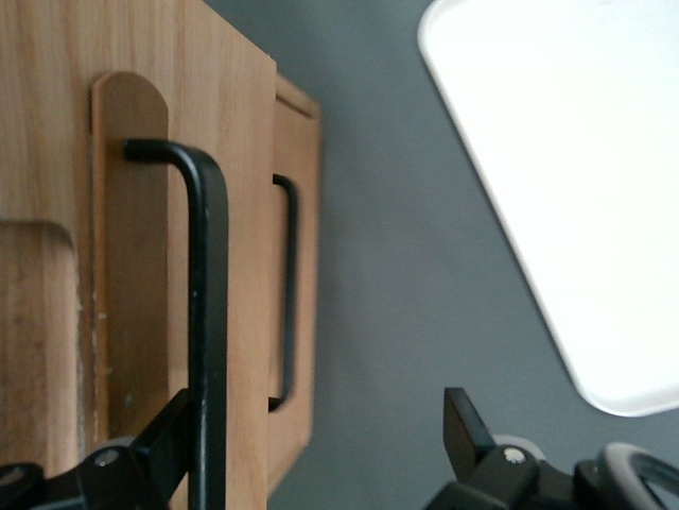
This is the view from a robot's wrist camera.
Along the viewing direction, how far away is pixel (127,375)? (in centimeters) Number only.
14.2
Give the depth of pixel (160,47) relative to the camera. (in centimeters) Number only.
15.1
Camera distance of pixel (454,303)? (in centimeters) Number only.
37.7
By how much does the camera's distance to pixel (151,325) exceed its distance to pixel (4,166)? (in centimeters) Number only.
4.2
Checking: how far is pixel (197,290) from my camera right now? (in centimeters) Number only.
12.3
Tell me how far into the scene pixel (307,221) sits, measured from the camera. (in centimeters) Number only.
38.0
